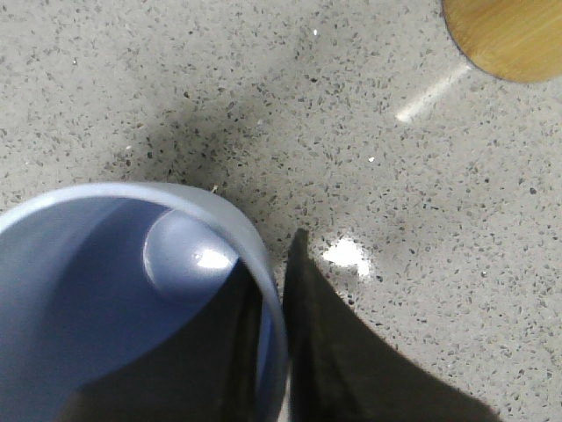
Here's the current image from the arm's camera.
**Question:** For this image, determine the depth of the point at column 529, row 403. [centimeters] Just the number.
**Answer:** 20.5

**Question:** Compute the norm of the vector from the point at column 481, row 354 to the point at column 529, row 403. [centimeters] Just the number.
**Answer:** 3.3

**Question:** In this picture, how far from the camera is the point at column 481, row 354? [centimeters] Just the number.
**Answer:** 20.5

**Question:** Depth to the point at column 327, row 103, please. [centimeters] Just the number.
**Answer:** 20.7

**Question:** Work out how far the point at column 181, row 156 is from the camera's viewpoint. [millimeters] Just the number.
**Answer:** 203

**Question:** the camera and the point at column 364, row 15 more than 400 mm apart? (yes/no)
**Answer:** no

